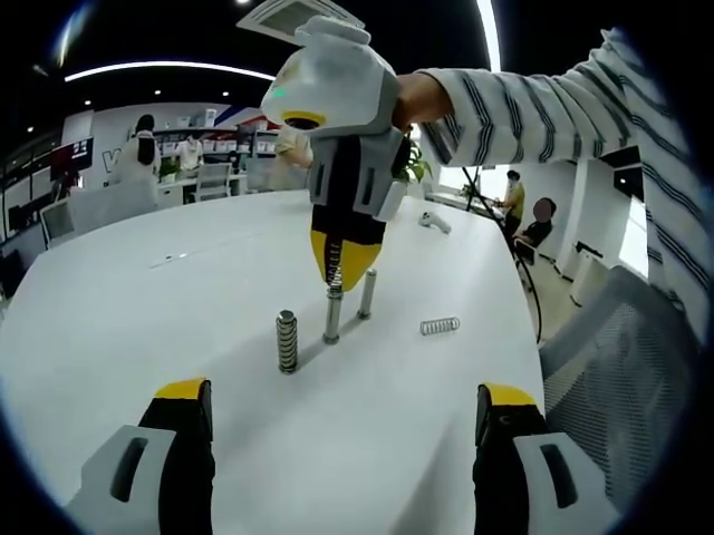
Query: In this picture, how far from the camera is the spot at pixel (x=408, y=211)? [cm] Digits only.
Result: 110.7
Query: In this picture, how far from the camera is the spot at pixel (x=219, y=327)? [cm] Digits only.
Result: 22.0
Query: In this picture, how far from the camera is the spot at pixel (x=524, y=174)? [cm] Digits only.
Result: 367.6
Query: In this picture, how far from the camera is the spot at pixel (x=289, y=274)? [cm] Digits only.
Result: 34.9
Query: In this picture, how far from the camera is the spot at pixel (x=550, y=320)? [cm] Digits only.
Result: 178.3
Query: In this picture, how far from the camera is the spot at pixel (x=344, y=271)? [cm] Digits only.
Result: 18.7
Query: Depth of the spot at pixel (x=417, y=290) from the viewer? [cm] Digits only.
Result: 35.3
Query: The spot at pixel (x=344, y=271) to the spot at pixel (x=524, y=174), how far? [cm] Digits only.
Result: 559.8
